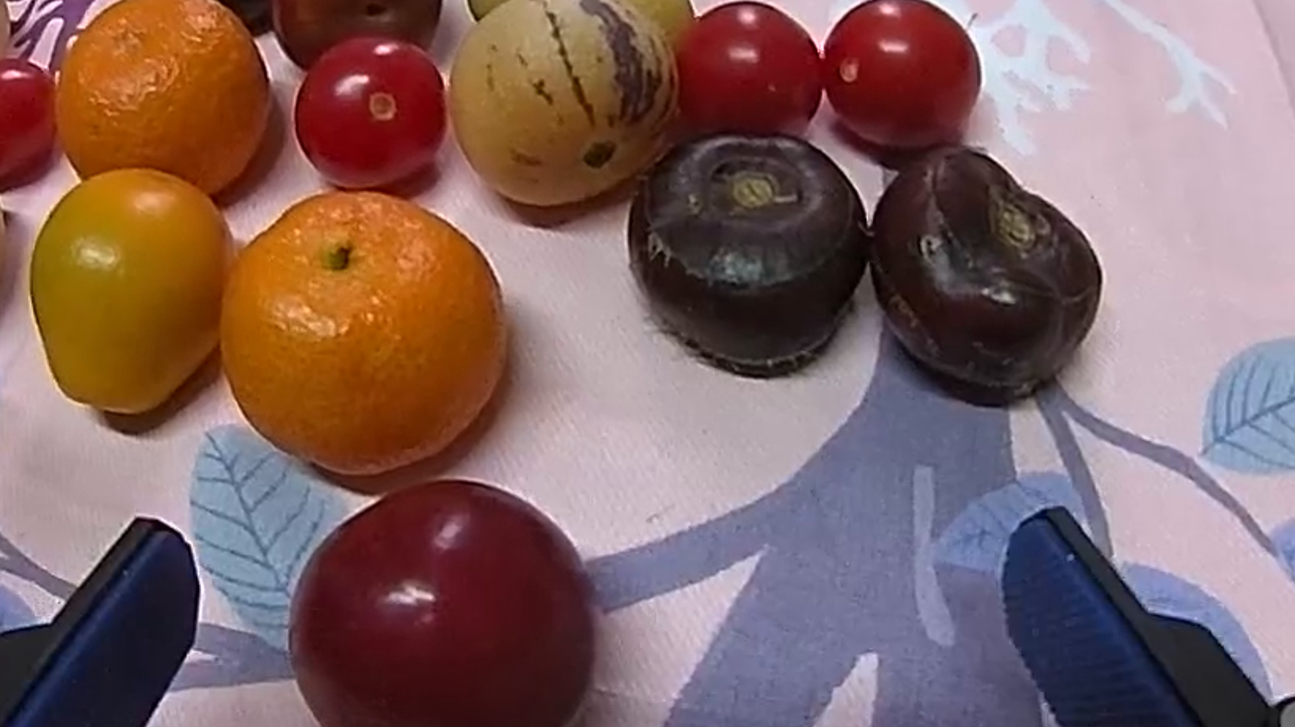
Would a small pan to the right move the orange located at (358, 315) closer to the edge of the picture?
Yes

A vertical line starts at the photo's centre and slides sideways. To reach a side edge without ever crossing the orange located at (358, 315), which way should it slide, right or left?
Right

